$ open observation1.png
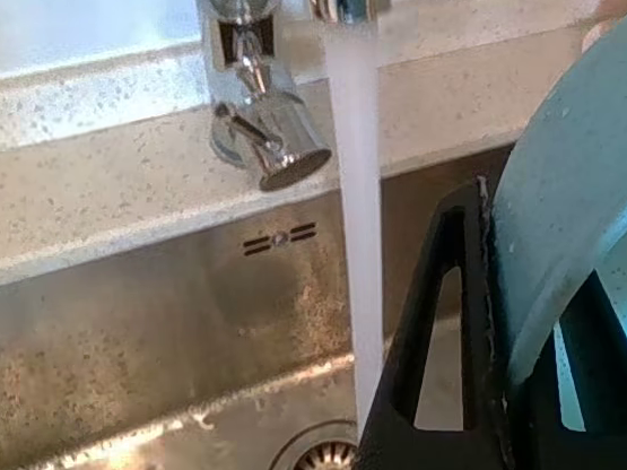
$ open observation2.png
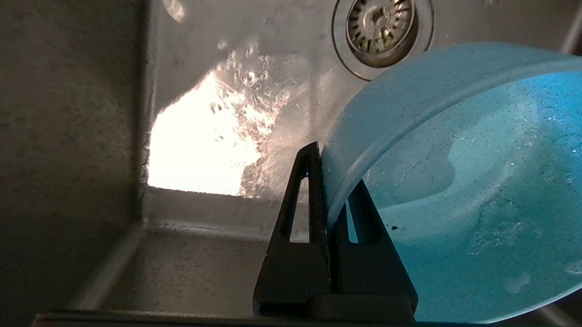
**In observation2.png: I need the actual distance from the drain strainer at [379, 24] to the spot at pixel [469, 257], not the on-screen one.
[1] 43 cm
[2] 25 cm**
2

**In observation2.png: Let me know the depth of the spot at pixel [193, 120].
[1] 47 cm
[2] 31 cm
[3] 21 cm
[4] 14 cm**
2

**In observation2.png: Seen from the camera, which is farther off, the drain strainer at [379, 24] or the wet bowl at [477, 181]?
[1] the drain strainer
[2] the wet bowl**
1

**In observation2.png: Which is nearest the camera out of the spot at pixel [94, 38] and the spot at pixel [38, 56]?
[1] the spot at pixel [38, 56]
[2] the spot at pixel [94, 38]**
1

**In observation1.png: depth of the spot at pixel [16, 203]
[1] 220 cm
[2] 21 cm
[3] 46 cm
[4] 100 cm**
3

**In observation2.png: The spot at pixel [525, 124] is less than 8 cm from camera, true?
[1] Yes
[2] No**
2

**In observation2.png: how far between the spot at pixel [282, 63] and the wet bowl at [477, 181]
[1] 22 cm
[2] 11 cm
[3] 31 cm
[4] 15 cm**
1

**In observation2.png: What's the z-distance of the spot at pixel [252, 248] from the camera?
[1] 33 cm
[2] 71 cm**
1

